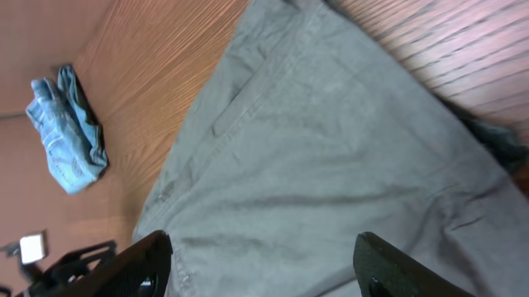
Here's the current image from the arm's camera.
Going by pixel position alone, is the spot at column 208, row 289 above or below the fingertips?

below

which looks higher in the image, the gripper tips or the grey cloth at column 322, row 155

the grey cloth at column 322, row 155

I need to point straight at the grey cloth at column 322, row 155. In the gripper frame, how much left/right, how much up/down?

5.8 cm to the right / 4.6 cm down

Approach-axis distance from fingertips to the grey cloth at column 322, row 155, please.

16.5 cm

